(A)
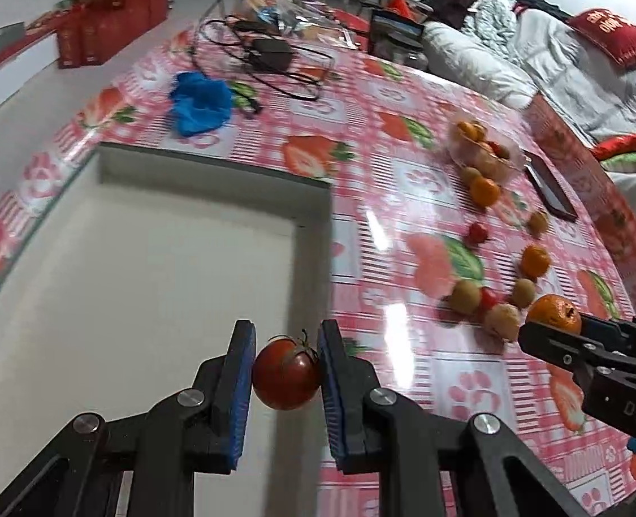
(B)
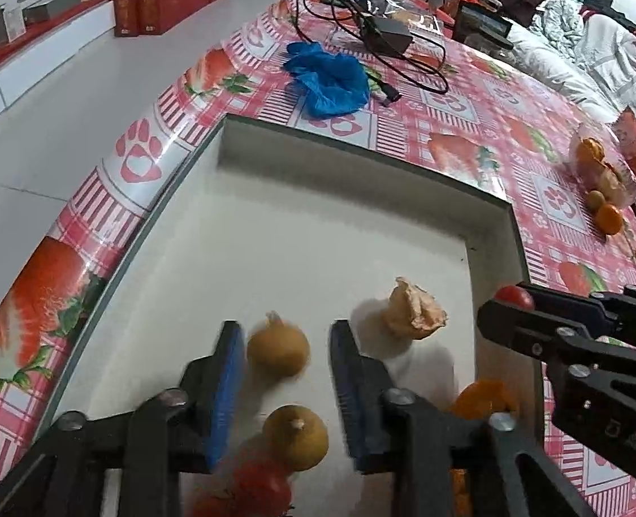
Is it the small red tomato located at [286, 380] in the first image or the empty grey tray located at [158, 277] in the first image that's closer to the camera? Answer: The small red tomato
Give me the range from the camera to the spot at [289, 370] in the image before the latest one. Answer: Around 0.11 meters
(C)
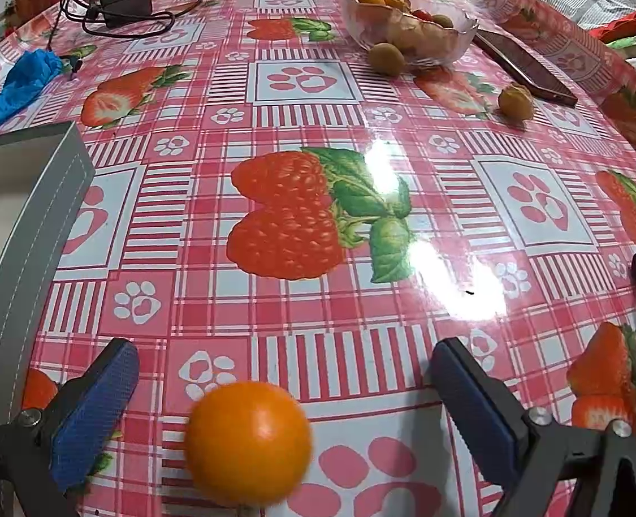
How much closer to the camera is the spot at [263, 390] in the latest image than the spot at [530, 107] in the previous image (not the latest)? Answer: 0.37 meters
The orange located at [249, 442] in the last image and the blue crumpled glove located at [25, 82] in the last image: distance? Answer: Around 0.36 meters
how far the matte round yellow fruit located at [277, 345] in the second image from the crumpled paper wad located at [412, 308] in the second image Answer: Around 0.07 meters
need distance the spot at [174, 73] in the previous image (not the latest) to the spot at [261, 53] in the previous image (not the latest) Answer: Around 1.26 meters
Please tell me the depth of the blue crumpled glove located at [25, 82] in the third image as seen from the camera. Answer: Around 0.21 meters
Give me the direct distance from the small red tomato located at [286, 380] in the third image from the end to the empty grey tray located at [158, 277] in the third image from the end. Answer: Around 0.15 meters
